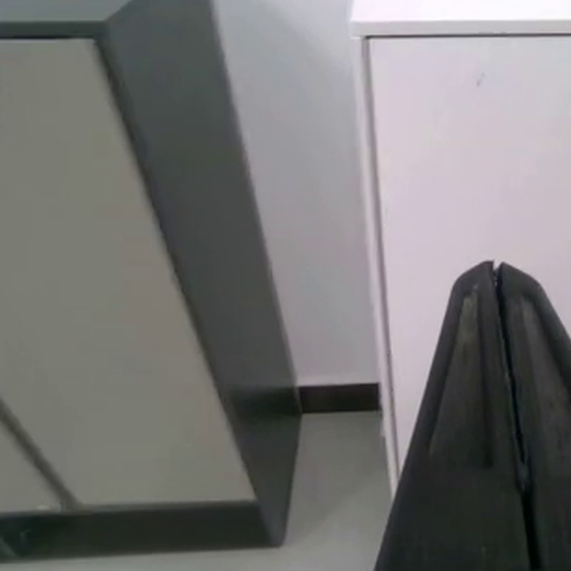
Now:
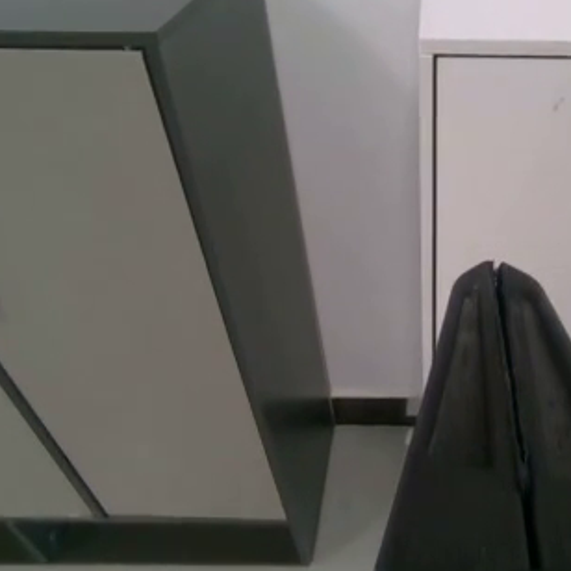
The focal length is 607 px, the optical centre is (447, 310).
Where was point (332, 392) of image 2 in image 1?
[298, 380]
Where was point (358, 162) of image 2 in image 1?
[310, 152]
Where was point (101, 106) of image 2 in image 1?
[55, 94]
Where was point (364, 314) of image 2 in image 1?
[325, 302]
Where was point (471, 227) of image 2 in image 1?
[412, 205]
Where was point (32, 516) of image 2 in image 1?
[2, 511]
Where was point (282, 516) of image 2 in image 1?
[252, 497]
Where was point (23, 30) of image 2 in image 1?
out of view
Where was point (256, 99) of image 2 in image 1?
[207, 92]
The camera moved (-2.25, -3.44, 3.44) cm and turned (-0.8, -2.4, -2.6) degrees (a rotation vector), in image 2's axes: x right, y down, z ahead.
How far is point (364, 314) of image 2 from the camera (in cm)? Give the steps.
Same point in image 1: (325, 302)
Lens distortion: small
Without the rotation = (325, 302) rotated by (0.8, 2.4, 2.6) degrees = (352, 289)
Disparity in y = 289 - 314 = -25 px
Pixels from centre = 289 - 310 = -21 px
Depth = (focal length * move down - pixels from centre * move ahead) / disparity = (607 * (-3.44) - (-21) * 3.44) / (-25) = (-2088.08 - (-72.24)) / (-25) = -2015.84 / (-25) = 80.6 cm
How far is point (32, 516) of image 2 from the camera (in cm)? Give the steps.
Same point in image 1: (2, 511)
Lens distortion: too large to triangulate
Estimated depth: about 68.0 cm
